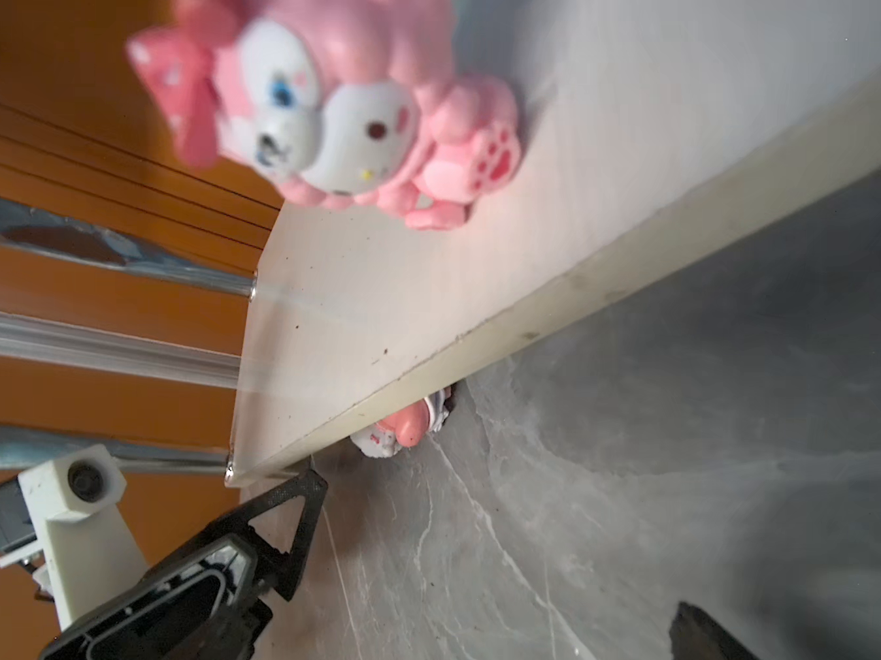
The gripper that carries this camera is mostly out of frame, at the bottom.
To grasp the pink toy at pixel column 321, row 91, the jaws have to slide left.
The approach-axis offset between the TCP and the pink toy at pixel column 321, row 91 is 2 centimetres.
